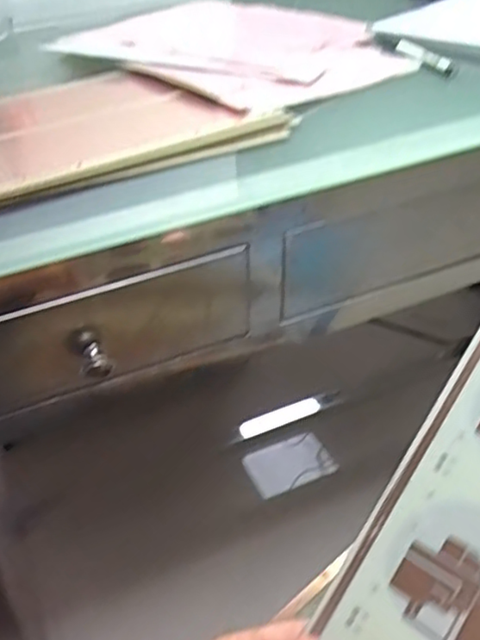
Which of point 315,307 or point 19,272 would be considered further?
point 315,307

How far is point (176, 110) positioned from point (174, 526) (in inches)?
28.72

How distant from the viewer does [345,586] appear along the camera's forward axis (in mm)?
324

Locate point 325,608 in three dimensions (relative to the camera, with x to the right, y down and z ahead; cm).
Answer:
(4.2, 14.4, 32.3)

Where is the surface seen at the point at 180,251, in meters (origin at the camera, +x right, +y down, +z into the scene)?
(-0.042, -0.048, 0.439)

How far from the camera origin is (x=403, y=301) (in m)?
0.577

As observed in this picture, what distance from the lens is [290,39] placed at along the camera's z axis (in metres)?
0.672

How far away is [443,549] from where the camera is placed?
0.311 metres

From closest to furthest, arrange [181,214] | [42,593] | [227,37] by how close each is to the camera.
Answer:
1. [181,214]
2. [227,37]
3. [42,593]

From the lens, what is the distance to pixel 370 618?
311 millimetres

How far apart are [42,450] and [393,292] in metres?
0.737

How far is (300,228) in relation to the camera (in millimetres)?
477

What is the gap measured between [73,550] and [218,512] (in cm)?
24.5

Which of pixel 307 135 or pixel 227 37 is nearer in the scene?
pixel 307 135

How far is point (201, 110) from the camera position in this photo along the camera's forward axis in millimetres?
529

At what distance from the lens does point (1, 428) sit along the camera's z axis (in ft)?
1.507

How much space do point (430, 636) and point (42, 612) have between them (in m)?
0.802

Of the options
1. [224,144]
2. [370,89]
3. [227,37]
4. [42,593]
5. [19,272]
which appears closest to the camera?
[19,272]

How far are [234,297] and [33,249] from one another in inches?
6.28

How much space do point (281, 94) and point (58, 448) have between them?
2.439ft

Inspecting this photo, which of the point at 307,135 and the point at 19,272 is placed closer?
the point at 19,272

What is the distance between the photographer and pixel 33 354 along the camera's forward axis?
43.2 centimetres

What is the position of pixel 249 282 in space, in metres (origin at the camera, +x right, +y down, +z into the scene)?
(0.007, -0.029, 0.483)
